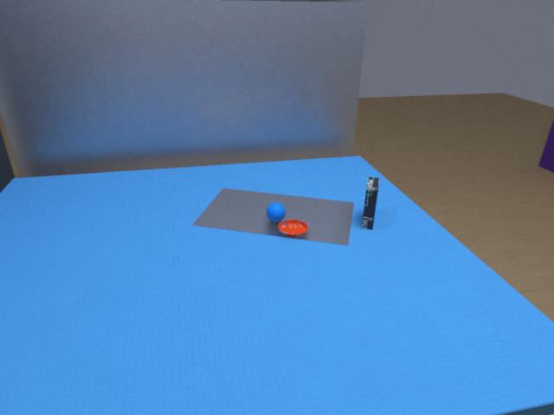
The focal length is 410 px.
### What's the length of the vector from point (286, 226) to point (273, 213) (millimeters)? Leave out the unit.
47

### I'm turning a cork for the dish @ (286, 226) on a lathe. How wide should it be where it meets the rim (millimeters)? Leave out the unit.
69

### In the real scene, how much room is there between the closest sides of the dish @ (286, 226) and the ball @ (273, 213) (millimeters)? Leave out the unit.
9

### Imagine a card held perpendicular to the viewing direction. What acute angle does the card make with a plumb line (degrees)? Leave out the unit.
27

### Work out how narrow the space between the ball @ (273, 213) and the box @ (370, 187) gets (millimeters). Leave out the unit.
190

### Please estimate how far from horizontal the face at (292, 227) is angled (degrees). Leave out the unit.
2

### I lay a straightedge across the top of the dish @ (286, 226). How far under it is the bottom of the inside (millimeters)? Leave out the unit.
10

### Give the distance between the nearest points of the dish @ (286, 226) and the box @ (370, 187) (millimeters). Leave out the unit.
134

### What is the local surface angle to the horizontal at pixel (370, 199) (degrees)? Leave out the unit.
90

